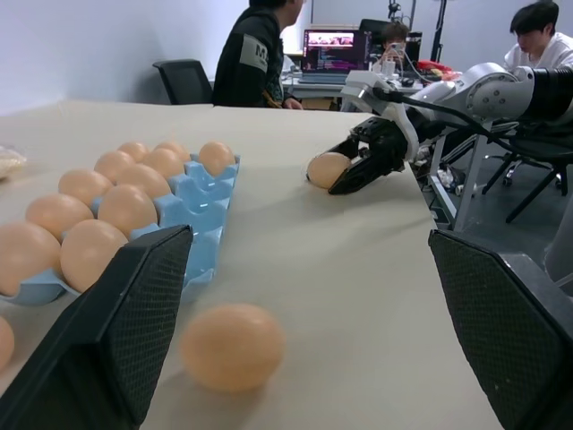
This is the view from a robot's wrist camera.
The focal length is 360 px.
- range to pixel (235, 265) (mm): 253
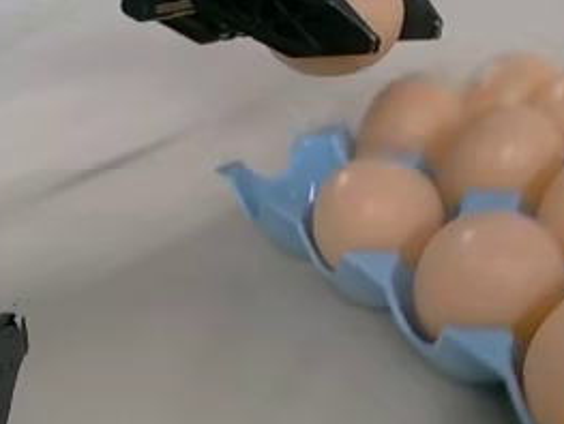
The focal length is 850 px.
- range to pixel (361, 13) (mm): 280
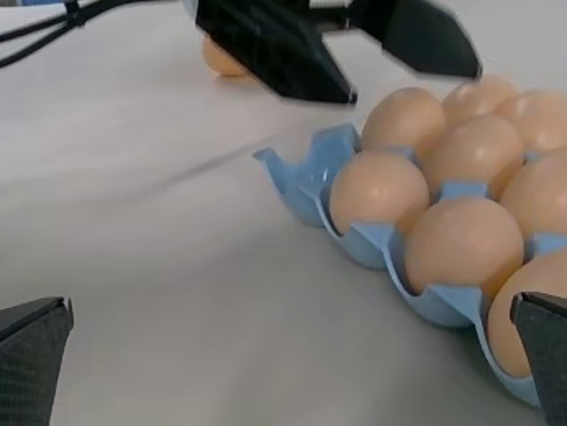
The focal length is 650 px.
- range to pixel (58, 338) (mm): 98
